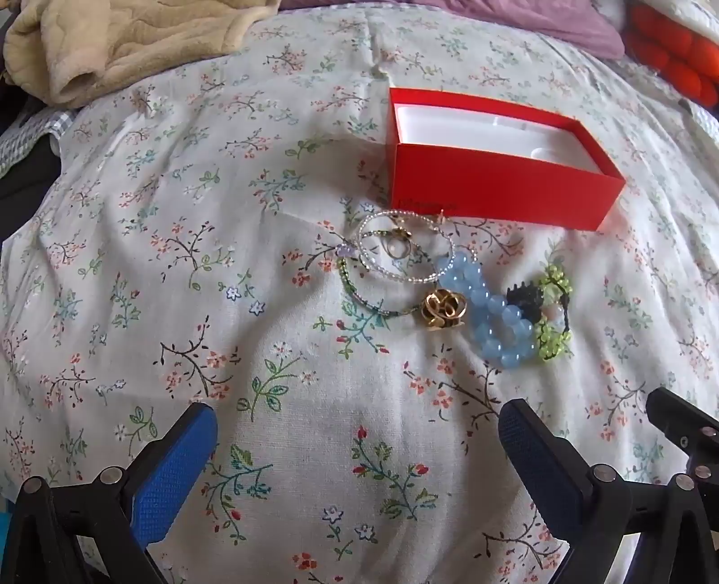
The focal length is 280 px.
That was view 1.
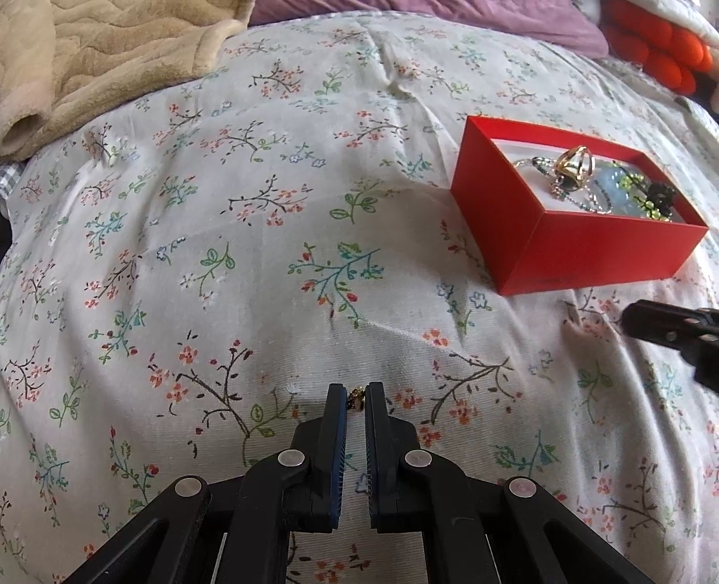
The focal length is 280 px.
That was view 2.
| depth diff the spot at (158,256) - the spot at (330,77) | -109 millimetres |
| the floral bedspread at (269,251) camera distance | 174 millimetres |
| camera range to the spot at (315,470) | 75 millimetres |
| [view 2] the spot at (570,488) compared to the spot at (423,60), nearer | the spot at (570,488) |
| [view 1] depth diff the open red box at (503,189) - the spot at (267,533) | 75 millimetres |
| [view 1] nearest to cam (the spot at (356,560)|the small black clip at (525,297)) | the spot at (356,560) |
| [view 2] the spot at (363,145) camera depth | 225 millimetres |
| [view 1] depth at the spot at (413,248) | 215 millimetres |
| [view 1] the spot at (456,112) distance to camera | 236 millimetres |
